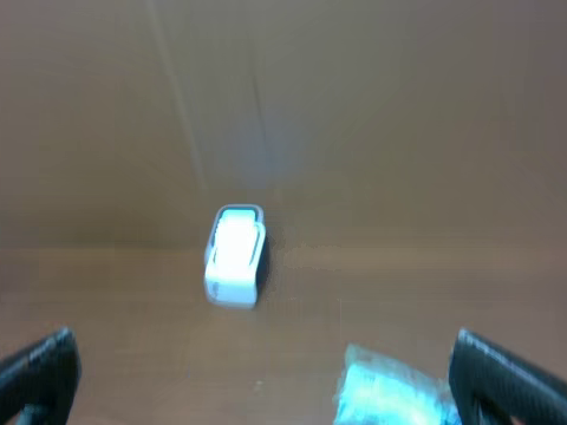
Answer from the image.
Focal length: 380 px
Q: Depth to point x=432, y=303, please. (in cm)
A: 58.4
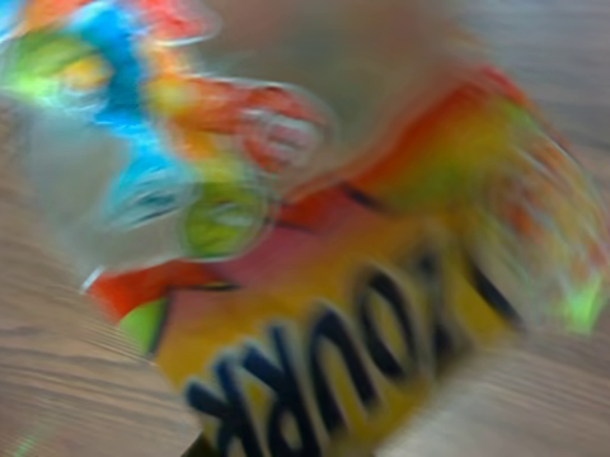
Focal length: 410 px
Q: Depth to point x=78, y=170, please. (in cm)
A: 18.6
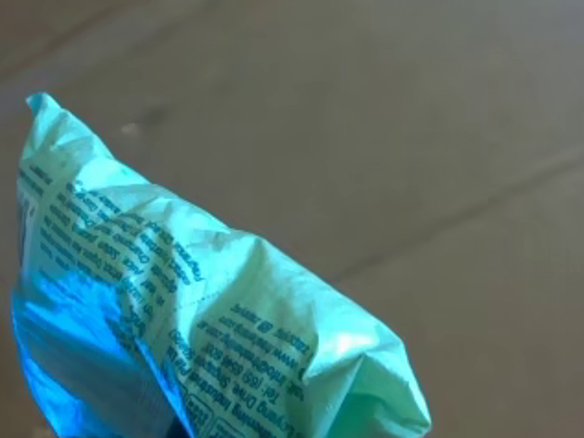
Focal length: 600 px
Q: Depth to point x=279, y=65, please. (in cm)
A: 24.9
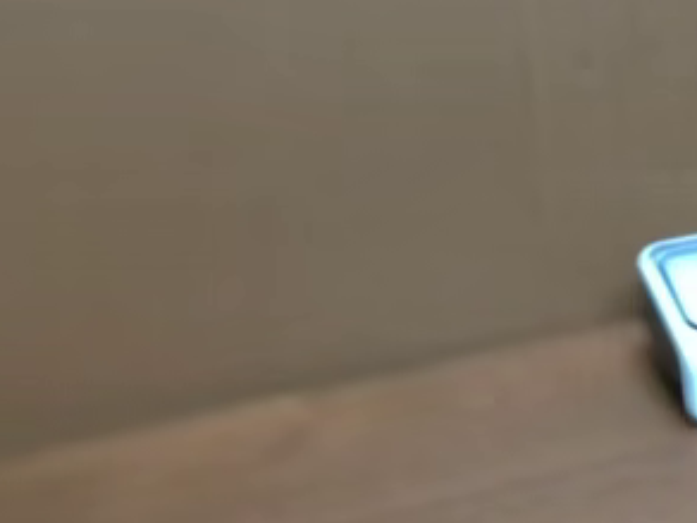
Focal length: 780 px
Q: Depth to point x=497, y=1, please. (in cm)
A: 56.7
